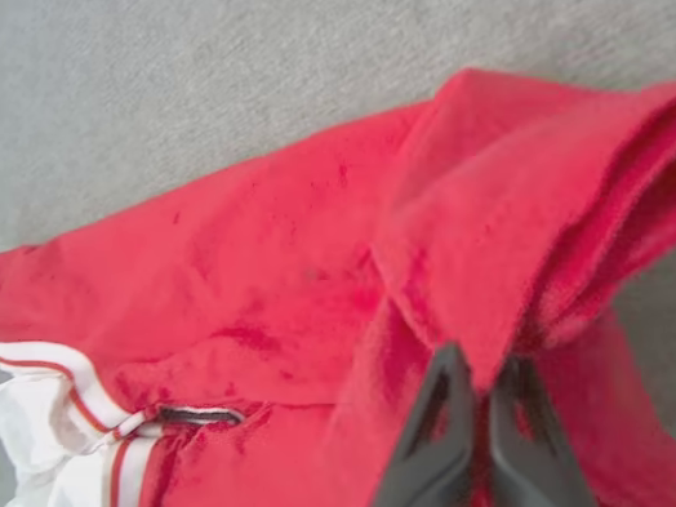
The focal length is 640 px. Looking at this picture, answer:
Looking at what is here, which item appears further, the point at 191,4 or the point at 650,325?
the point at 191,4

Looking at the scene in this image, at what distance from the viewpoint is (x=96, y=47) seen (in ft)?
1.212

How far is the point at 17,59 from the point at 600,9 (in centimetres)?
40.9

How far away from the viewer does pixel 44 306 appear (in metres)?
0.367

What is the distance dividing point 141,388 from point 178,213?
87 mm

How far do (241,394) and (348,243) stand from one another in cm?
8.8

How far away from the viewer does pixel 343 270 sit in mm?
207

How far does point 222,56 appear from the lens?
0.277 m

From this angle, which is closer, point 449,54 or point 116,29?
point 449,54

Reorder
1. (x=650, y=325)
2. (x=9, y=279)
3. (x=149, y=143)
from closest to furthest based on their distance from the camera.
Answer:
(x=650, y=325)
(x=149, y=143)
(x=9, y=279)

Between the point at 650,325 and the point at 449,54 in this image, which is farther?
the point at 449,54

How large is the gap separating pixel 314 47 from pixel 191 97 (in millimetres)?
79

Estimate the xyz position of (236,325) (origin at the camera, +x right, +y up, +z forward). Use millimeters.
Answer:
(-38, -28, 253)

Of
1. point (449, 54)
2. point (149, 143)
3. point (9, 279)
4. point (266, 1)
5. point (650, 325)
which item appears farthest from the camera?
point (9, 279)

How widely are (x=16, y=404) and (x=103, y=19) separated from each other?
21.6cm

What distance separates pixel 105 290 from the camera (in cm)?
32.6

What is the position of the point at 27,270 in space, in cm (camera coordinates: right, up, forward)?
(-16.6, -1.1, 38.2)

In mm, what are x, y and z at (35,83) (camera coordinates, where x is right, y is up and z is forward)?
(-179, 101, 434)

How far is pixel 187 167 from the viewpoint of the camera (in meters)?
0.294

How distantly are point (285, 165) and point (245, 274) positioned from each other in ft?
0.141

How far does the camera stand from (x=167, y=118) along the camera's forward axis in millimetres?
308

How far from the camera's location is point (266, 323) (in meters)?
0.242

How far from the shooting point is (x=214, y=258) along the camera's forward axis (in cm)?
25.2
